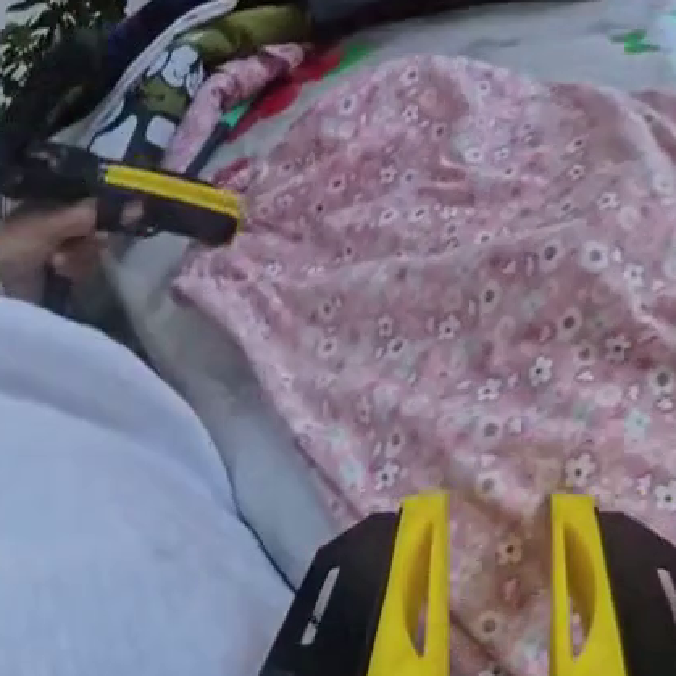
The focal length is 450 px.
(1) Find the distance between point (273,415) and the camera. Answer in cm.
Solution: 26.7
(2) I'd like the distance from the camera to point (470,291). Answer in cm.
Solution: 23.1
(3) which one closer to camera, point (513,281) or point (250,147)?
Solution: point (513,281)
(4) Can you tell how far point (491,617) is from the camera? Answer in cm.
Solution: 14.2
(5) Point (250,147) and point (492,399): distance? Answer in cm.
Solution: 42.9
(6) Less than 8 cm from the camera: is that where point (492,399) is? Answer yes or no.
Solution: no
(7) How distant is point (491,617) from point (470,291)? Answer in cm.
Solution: 15.9
